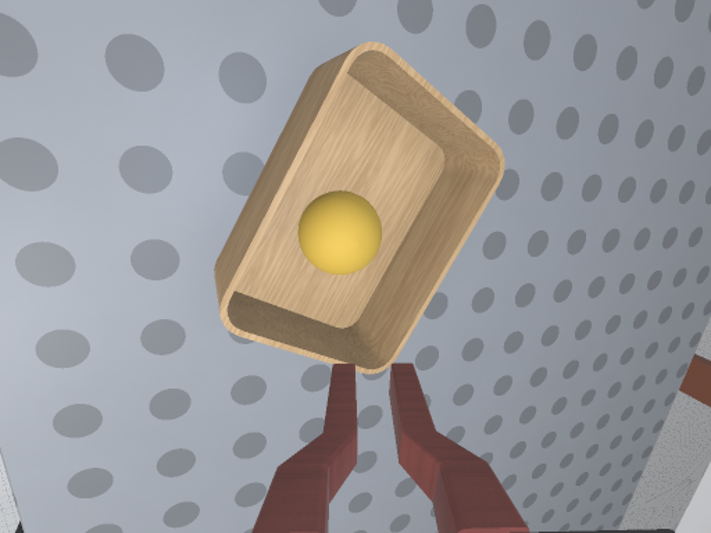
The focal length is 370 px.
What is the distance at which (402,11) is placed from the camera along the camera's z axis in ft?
0.808

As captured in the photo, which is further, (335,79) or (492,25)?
(492,25)

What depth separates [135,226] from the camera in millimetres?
227

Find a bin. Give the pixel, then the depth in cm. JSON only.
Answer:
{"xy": [382, 163], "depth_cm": 27.3}

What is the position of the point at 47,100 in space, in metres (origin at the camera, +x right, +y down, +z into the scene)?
(-0.162, -0.087, 0.192)

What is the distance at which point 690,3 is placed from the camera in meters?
0.344

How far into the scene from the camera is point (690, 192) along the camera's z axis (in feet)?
1.456

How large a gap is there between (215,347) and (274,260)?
8.0 centimetres

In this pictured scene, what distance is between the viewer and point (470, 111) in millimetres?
291

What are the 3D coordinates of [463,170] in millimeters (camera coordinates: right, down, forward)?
(81, -72, 274)

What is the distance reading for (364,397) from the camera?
0.348 meters

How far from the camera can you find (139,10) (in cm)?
19.5

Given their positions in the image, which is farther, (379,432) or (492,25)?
(379,432)

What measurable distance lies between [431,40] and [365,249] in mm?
161

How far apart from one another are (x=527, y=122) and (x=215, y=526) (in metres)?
0.452

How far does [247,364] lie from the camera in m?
0.289

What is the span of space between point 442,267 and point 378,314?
68mm

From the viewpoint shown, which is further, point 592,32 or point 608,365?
point 608,365

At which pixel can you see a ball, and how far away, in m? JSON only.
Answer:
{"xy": [339, 232], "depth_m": 0.219}
